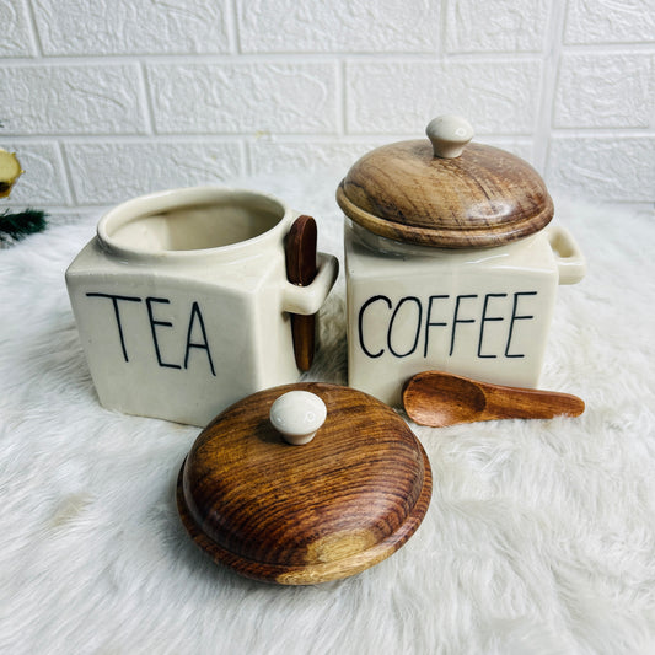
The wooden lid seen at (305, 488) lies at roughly 44.4 centimeters from the camera.
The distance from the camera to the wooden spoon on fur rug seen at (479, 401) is 53.9 centimeters.
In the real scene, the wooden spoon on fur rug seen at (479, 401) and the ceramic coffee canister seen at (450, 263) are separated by 7.9 centimeters, point to point.
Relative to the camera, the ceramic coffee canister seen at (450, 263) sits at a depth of 50.9 centimeters.
